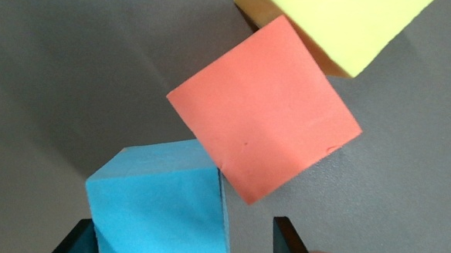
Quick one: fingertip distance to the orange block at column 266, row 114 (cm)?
Approx. 7.9 cm.

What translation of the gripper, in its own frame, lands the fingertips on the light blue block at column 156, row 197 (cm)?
1.2 cm to the left, 2.5 cm up, 2.5 cm back.

